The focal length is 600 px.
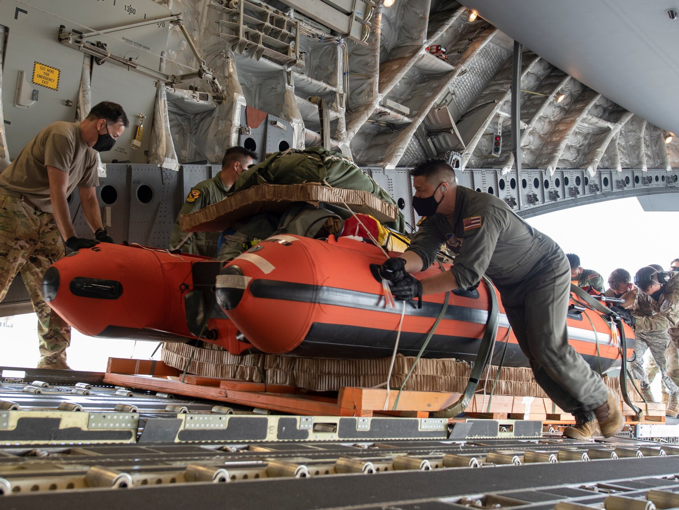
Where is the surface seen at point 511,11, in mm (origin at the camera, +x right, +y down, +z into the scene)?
(2469, -3495, 8525)

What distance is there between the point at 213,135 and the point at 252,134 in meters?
0.45

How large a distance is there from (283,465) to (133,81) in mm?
5590

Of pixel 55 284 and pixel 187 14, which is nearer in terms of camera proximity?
pixel 55 284

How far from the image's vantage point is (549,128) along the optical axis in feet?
38.0

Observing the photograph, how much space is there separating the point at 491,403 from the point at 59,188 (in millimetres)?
3297

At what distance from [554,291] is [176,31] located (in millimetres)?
5163

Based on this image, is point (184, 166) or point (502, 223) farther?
point (184, 166)

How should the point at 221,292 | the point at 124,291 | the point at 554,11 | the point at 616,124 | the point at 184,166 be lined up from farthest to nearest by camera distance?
the point at 616,124
the point at 554,11
the point at 184,166
the point at 124,291
the point at 221,292

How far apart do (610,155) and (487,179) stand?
12.9ft

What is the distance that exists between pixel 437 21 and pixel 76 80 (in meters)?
5.71

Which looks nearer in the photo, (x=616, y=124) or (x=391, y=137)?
(x=391, y=137)

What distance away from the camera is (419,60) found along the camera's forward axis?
9.08m

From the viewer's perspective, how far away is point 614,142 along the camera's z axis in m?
12.5

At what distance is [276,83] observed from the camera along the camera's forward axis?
307 inches

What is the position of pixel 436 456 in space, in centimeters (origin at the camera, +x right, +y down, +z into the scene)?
(34, 70, 209)

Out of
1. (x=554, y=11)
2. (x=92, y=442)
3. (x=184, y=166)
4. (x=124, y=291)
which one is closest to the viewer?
(x=92, y=442)

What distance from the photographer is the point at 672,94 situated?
1012 cm

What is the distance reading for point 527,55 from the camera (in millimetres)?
10520

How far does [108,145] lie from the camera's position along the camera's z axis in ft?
14.8

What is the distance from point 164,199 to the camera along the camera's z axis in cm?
628

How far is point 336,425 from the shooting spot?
8.09ft

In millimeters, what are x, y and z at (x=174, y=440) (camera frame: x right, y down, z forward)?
(-556, 623, 2037)
